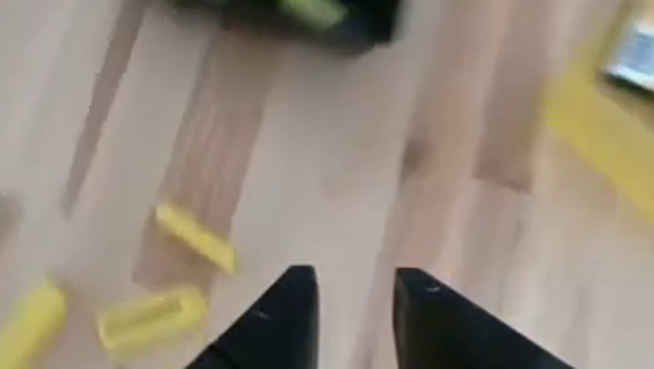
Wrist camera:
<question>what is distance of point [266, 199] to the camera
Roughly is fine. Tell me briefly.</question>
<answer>393 millimetres.</answer>
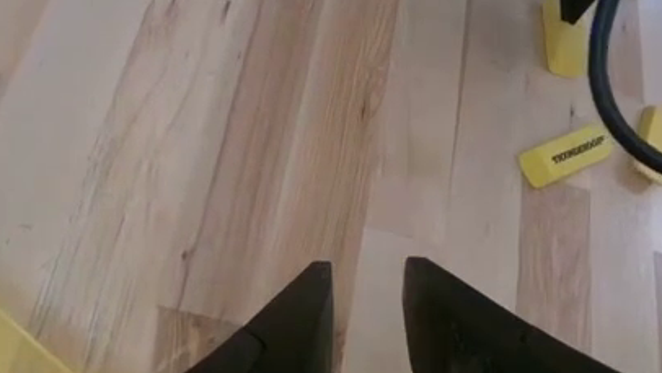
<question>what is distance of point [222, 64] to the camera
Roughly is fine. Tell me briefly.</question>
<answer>271 millimetres.</answer>
